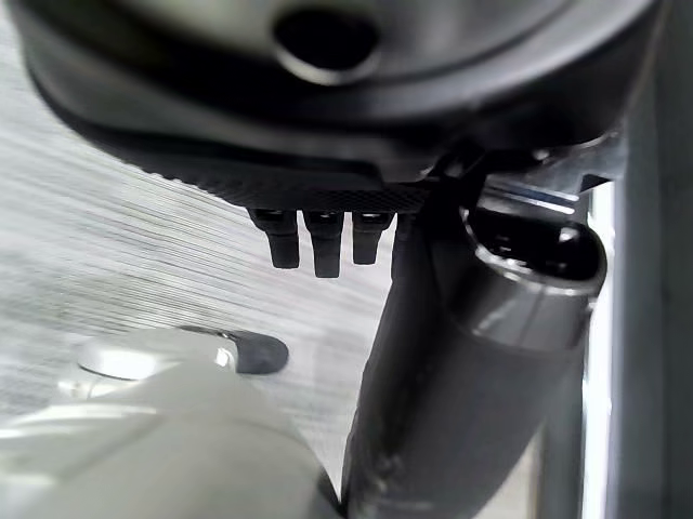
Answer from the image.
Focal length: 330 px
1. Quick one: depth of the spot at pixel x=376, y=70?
0.052 m
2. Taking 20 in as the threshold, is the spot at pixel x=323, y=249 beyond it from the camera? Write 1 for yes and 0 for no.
0
